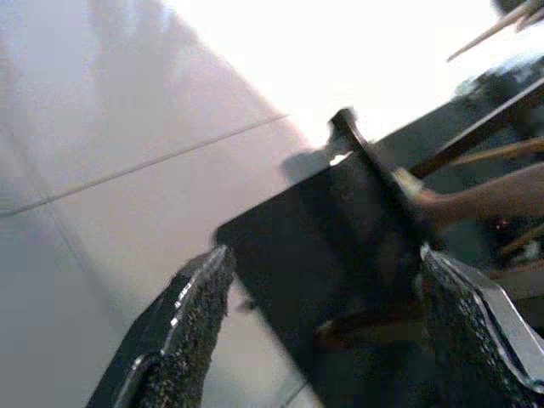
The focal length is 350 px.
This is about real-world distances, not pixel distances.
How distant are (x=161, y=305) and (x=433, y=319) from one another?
0.249 ft

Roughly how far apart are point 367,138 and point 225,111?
1.368 ft

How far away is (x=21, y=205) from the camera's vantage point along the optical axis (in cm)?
67.7

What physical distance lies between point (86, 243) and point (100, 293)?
0.107 m

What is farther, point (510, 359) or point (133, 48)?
point (133, 48)

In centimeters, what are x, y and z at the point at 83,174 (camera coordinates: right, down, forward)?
(-42.8, -6.3, 74.6)

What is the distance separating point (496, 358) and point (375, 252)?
88.9cm

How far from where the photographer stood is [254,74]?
3.448 ft

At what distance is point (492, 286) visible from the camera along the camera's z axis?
0.089 metres

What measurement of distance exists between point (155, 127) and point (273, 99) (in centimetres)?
36.1

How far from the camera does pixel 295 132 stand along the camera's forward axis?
100.6 centimetres

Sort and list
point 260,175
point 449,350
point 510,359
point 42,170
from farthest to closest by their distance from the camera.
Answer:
1. point 260,175
2. point 42,170
3. point 449,350
4. point 510,359

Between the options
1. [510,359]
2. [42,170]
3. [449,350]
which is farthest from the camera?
[42,170]

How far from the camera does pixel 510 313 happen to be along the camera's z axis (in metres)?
0.079

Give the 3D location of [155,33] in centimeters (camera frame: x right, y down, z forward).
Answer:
(-35.9, -48.9, 98.8)

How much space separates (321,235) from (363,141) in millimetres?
309

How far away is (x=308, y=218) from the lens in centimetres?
90.0

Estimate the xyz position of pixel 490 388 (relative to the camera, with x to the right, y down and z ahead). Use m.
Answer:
(0.043, 0.038, 0.071)

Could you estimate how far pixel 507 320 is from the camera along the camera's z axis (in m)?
0.077

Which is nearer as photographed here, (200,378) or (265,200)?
(200,378)

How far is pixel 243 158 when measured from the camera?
2.961ft

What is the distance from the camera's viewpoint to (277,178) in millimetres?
913

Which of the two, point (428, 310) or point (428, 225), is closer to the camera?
point (428, 310)
